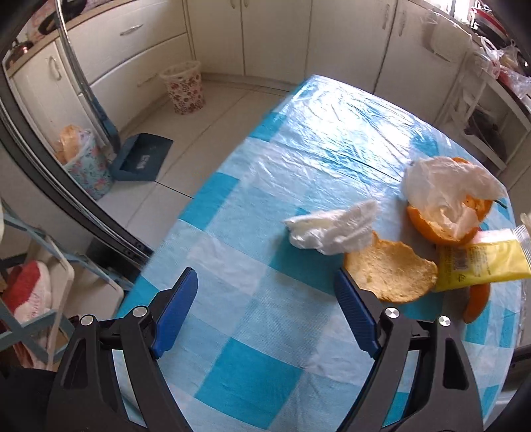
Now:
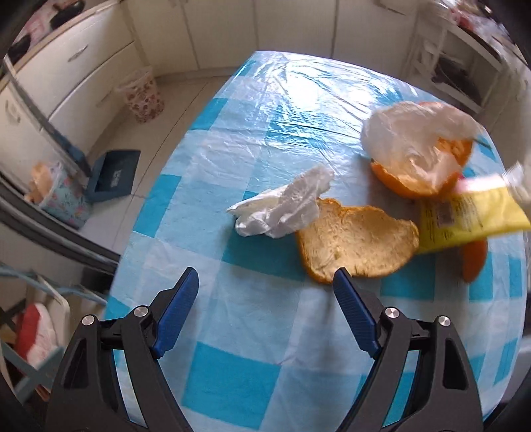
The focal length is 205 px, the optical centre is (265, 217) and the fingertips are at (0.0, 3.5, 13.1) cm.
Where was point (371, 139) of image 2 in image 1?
[411, 185]
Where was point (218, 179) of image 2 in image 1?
[274, 191]
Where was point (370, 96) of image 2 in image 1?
[412, 142]
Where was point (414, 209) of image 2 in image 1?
[435, 253]
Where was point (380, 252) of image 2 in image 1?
[403, 283]
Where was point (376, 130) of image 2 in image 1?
[417, 178]
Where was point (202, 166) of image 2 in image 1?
[260, 175]
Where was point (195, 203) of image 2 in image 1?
[249, 208]
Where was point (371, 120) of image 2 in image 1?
[414, 168]
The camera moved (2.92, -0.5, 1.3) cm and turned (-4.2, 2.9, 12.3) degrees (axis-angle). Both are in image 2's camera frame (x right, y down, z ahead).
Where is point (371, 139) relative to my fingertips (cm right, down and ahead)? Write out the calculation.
Match in image 1: (411, 185)
Lens distortion: too large to triangulate
Depth: about 14.3 cm
Right of the camera: about 8.7 cm
Down from the camera: about -6.4 cm
From the fingertips = (right, down, depth) - fingertips = (8.7, -6.4, 14.3) - (0.0, 3.5, 13.1) = (8.7, -9.9, 1.2) cm
Would the fingertips close on that exact spot? no
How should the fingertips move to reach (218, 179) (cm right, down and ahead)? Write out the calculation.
Match in image 1: (274, 191)
Lens distortion: small
With the camera's turn undone = (274, 191) rotated by (4.2, -2.9, -12.3) degrees = (256, 175)
Shift in x = 256 - 218 = 38 px
Pixels from centre = 256 - 265 = -9 px
Depth = (focal length * move right - pixels from centre * move ahead) / shift = (205 * 2.92 - (-9) * 1.3) / 38 = (598.6 - (-11.7)) / 38 = 610.3 / 38 = 16.1 cm
Right of the camera = (x - centre x) * depth / focal length = (218 - 265) * 16.1 / 205 = -3.7 cm
Down from the camera = (y - centre y) * depth / focal length = (179 - 217) * 16.1 / 205 = -3.0 cm
From the fingertips = (right, down, depth) - fingertips = (-3.7, -3.0, 16.1) - (0.0, 3.5, 13.1) = (-3.7, -6.5, 3.0) cm
Would the fingertips close on that exact spot? no
